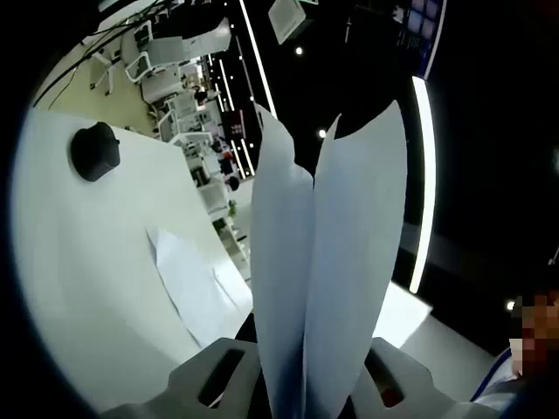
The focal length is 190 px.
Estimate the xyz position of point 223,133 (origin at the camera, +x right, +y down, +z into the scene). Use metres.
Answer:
(-1.231, -1.281, 2.727)

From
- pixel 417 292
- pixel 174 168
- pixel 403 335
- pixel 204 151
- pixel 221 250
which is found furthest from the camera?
pixel 204 151

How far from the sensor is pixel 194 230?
1.711 feet

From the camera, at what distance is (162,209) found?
0.310 m

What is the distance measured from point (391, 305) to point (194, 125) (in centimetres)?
468.3

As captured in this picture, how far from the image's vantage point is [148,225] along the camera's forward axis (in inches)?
8.65

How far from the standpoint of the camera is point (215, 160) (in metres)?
3.419

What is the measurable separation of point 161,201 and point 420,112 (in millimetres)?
1868

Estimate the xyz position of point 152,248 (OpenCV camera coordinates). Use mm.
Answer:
(-214, 56, 207)

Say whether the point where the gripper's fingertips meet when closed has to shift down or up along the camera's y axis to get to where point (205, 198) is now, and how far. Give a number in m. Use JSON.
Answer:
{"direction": "up", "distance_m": 0.210}

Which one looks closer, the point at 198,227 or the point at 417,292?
the point at 198,227

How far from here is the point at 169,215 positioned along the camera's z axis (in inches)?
13.33

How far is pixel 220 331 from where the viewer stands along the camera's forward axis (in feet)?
0.974

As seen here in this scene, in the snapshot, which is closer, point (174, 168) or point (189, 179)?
point (174, 168)

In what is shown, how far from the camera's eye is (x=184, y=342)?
6.13 inches

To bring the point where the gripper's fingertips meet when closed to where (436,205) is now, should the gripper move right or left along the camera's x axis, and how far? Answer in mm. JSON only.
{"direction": "right", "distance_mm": 1467}

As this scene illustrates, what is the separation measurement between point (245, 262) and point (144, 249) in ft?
11.213

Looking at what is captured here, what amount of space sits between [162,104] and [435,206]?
4.219 m

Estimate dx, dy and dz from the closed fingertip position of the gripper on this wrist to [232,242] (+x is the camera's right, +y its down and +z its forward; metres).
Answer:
(-1.267, 0.585, 3.356)

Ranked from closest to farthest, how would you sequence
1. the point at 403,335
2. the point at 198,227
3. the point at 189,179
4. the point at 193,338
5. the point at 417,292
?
the point at 193,338
the point at 198,227
the point at 189,179
the point at 403,335
the point at 417,292

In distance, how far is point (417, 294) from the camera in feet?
7.481

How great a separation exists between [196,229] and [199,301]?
1.114 ft

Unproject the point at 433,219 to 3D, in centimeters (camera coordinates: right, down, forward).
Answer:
(147.3, 9.9, 157.7)

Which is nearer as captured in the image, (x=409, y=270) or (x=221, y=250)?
(x=221, y=250)

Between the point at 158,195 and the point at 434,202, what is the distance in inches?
81.08

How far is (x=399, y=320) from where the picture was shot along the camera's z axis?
6.663 ft

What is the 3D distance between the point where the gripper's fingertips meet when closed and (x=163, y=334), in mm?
168
